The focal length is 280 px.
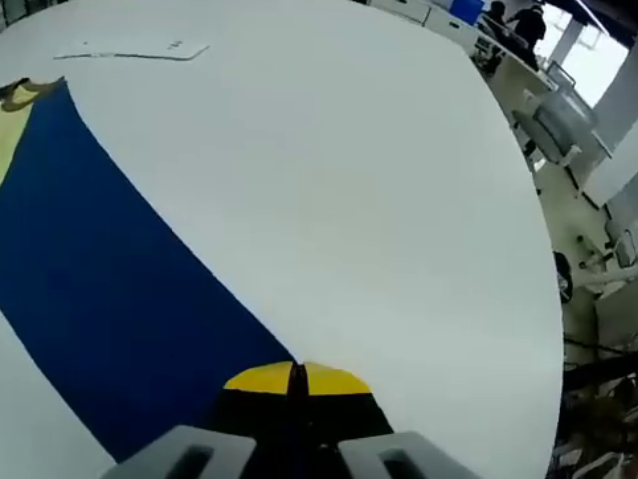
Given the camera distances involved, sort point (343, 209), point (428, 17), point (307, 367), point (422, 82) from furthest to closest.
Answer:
point (428, 17) → point (422, 82) → point (343, 209) → point (307, 367)

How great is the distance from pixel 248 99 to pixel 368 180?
0.409 ft

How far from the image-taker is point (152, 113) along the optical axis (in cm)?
18.4

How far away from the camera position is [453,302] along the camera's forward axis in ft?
0.553

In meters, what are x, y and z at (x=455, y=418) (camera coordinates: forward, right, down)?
(0.131, 0.087, 0.110)

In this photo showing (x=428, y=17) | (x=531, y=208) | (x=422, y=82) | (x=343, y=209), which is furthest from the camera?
(x=428, y=17)

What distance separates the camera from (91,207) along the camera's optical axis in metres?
0.125

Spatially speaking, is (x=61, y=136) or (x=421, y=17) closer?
(x=61, y=136)

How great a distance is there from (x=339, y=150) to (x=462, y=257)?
12.4 centimetres

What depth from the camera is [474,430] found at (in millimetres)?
129

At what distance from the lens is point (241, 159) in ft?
0.587

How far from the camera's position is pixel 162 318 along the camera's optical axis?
0.111 m

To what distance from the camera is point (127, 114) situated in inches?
7.00

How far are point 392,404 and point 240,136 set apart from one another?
201 millimetres

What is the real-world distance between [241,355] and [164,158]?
0.139 metres

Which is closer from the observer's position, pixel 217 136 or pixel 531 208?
pixel 217 136

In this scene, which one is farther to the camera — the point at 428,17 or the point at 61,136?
the point at 428,17

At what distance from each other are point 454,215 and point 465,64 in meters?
0.498

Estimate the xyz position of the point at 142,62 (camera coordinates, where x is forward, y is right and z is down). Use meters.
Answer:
(0.220, -0.194, -0.201)

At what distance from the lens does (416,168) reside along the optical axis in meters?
0.222

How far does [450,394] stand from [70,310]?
0.710ft

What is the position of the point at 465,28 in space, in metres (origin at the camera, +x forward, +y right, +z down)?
(1.345, 1.086, -1.461)

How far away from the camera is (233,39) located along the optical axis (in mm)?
277
